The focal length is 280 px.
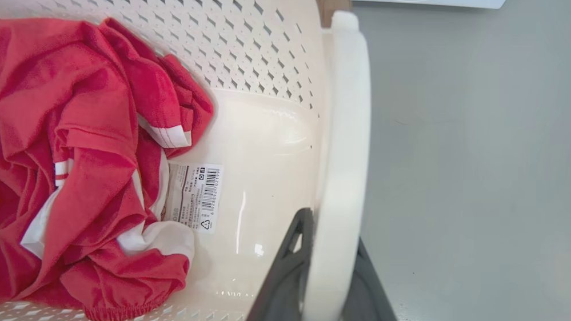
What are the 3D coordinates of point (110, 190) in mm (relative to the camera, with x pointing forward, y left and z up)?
(182, 107, -19)

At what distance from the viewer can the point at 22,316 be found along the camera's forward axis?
0.182 m

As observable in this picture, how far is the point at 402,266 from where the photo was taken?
0.199 meters

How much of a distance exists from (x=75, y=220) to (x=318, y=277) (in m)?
0.176

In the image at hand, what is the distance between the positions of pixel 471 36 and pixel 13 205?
0.359 metres

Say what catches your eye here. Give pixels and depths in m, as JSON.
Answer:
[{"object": "barcode sticker", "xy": [193, 196], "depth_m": 0.233}]

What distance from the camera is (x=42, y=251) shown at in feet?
0.611

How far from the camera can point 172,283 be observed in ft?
0.657

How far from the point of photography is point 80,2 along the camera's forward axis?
17.7 cm

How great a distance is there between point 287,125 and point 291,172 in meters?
0.038

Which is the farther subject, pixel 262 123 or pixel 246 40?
pixel 262 123

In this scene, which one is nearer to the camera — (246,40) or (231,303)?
(246,40)

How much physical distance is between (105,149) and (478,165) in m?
0.254

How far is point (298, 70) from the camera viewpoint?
0.574 feet

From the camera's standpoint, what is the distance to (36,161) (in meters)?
0.191

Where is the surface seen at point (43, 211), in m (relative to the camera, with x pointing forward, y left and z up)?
(0.189, 0.154, -0.033)

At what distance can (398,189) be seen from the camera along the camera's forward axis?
21.0 centimetres
